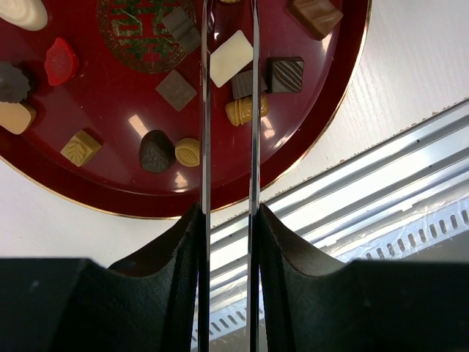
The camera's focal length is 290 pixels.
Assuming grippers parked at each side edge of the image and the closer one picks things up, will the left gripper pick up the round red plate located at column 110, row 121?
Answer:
Yes.
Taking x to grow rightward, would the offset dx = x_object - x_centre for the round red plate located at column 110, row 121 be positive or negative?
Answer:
Negative.
